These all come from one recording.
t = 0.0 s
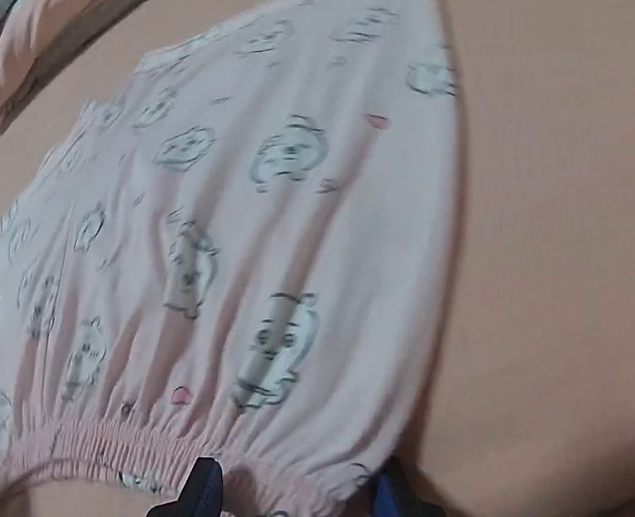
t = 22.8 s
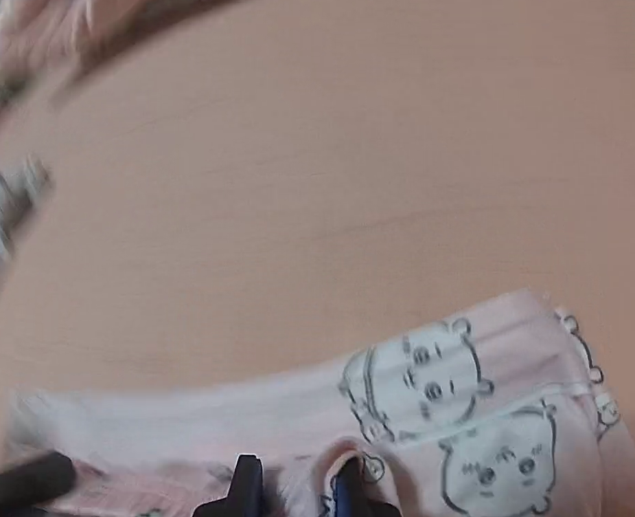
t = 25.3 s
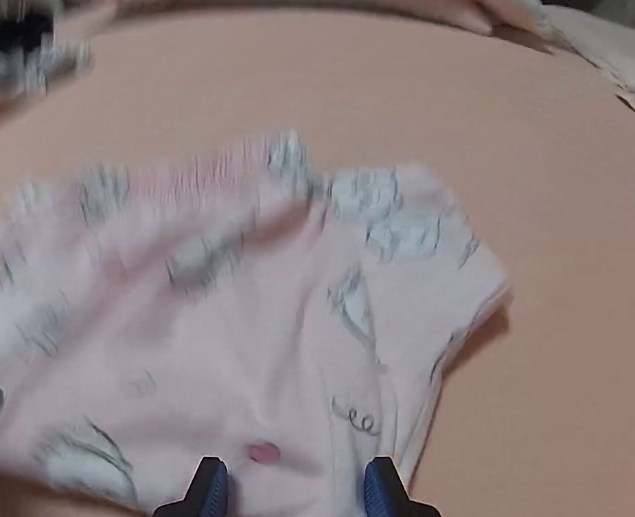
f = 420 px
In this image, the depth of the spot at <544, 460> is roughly 0.14 m.
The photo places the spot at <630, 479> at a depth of 0.13 m.
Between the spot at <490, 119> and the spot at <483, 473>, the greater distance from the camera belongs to the spot at <490, 119>.
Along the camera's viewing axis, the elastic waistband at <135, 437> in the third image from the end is 0.14 m out.
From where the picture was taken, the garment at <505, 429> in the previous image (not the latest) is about 0.11 m away.
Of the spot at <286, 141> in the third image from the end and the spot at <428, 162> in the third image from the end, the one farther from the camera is the spot at <286, 141> in the third image from the end.
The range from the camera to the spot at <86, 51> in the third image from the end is 0.66 m.
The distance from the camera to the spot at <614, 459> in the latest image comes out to 0.14 m.
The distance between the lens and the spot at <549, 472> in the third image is 0.14 m.
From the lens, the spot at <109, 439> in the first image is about 0.15 m away.
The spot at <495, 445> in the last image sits 0.15 m from the camera.
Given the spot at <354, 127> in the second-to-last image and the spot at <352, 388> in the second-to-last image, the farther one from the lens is the spot at <354, 127> in the second-to-last image.
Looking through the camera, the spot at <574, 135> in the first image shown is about 0.13 m away.
